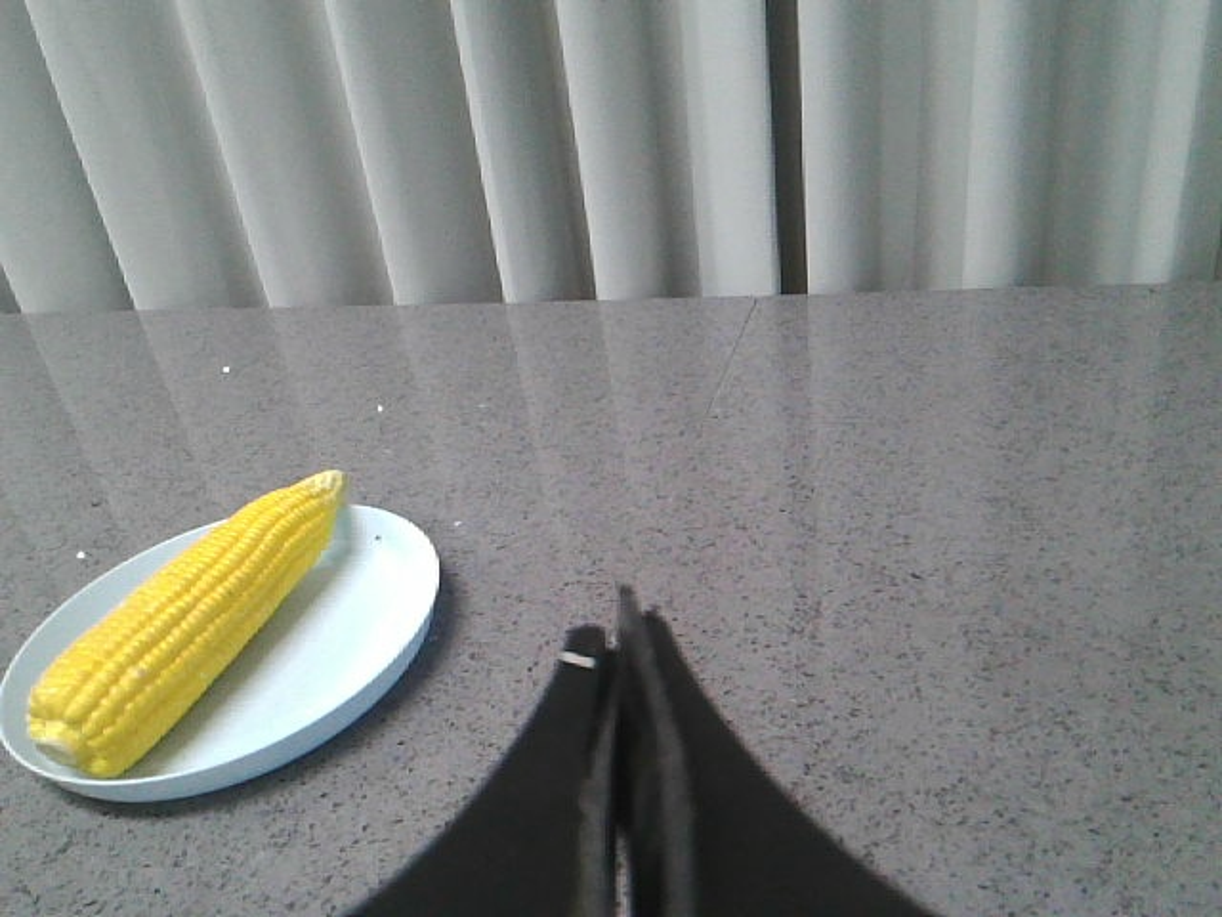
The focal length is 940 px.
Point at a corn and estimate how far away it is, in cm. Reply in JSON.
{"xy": [125, 682], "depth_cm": 35.9}
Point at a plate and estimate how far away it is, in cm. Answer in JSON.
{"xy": [350, 629], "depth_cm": 42.6}
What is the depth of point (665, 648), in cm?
10.2
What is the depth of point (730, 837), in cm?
7.0
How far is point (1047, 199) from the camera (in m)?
0.688
